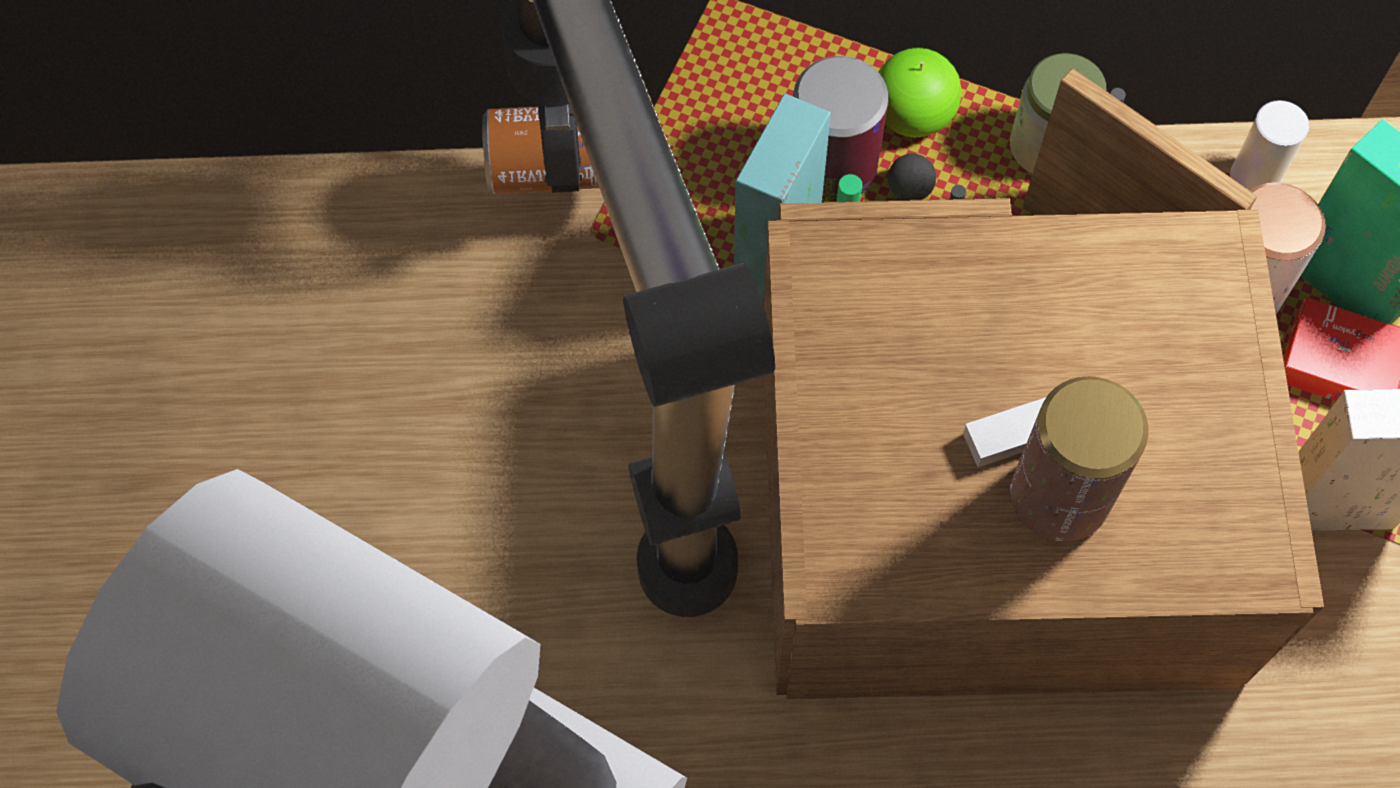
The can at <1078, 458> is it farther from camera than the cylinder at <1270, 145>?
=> No
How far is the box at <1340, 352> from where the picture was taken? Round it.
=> 1.4 m or so.
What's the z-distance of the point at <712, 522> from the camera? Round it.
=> About 1.2 m.
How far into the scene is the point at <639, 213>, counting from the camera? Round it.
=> Roughly 1.0 m.
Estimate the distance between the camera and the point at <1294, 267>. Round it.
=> Looks like 1.4 m.
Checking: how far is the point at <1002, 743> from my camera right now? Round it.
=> Roughly 1.3 m from the viewpoint.
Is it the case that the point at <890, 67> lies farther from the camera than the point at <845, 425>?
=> Yes
